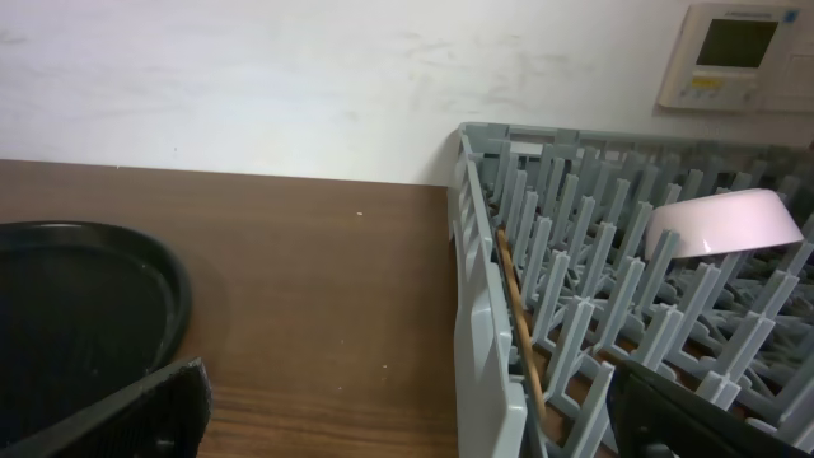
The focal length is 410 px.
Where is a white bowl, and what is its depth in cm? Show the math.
Pixel: (730, 222)
Opposite edges: (716, 195), (724, 252)
Apparent size = sqrt((724 - 716)^2 + (252 - 195)^2) = 58 px
True size: about 4.8 cm
Distance = focal length * true size / apparent size = 410 * 4.8 / 58 = 33.9 cm
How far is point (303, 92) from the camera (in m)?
0.567
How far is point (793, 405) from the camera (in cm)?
25.7
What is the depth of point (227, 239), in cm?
46.6
